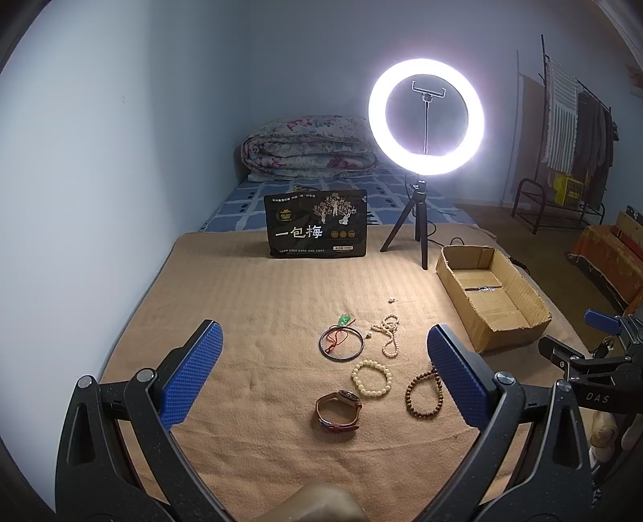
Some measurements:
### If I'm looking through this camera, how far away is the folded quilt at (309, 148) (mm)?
1171 mm or so.

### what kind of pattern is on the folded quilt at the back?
it has a floral pattern on a pale background.

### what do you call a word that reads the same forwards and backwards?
it's called a palindrome.

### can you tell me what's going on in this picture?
a robot's grippers are reaching over a tan-covered surface with some bracelets, a watch, a black bag and an open box, with a lit ring light and a bed behind them.

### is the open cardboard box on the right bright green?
no, the open box is a plain brown cardboard color.

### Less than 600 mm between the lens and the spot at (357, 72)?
No

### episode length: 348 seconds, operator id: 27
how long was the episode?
the episode was 348 seconds long.

